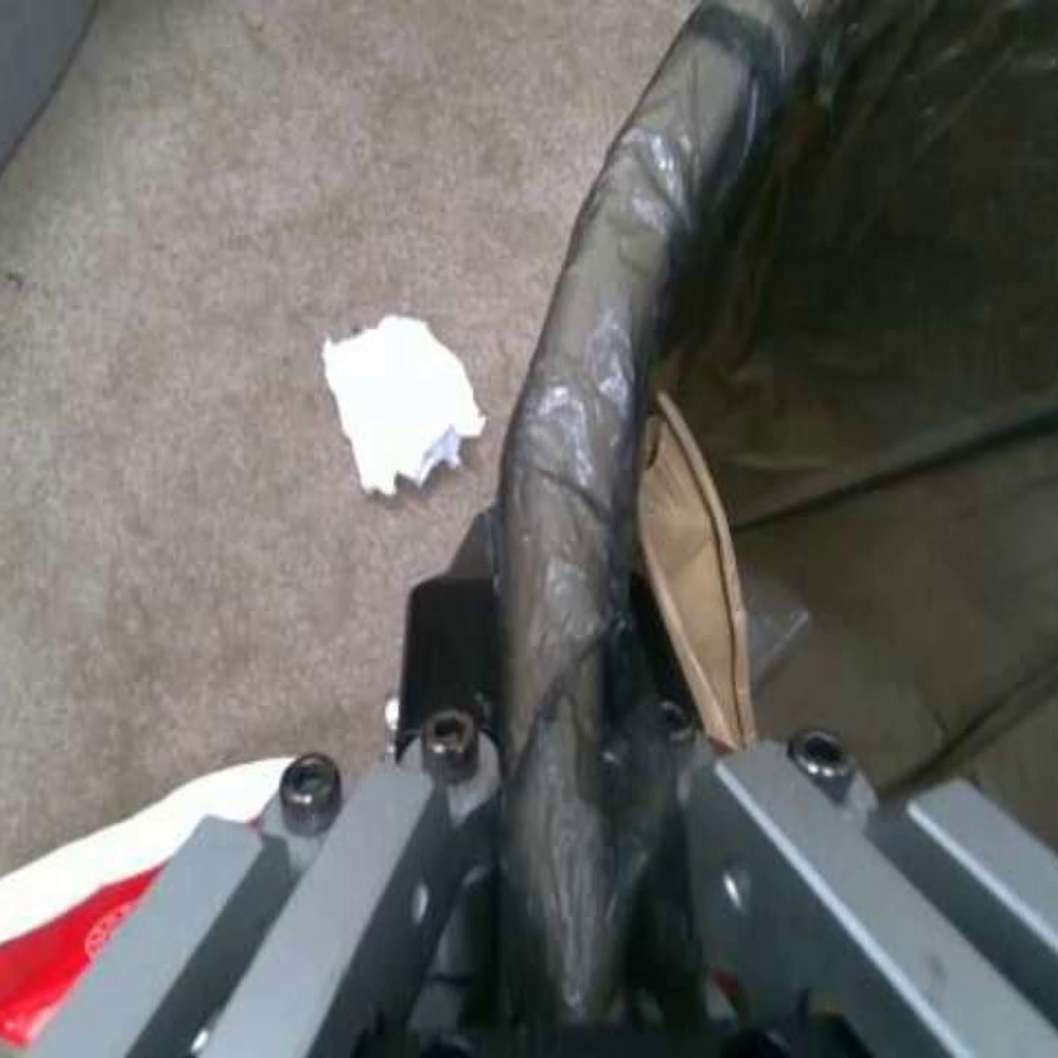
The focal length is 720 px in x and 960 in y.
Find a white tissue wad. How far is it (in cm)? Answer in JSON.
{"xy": [404, 394], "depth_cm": 49.4}
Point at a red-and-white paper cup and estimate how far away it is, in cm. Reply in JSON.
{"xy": [2, 952], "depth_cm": 29.6}
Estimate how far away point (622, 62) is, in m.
0.73
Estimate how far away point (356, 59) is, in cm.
65.9
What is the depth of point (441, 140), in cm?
63.0
